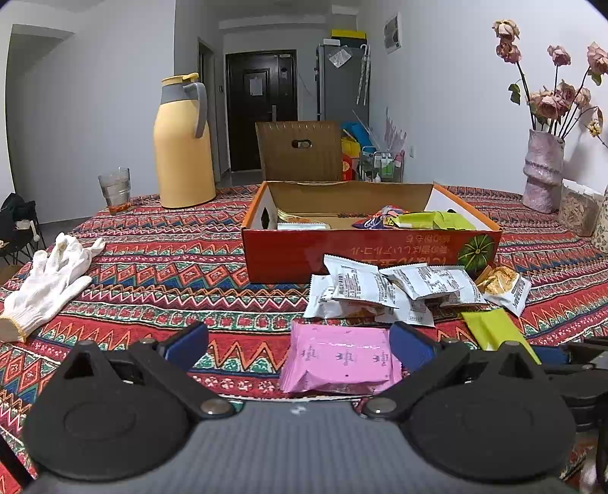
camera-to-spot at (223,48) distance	3.75 m
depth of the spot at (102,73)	1.98 m
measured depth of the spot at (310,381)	0.19 m
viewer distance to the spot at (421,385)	0.07 m
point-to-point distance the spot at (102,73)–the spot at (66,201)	1.59 m
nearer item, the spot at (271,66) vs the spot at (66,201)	the spot at (66,201)
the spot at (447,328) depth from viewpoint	0.25 m
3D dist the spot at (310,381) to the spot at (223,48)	5.19 m
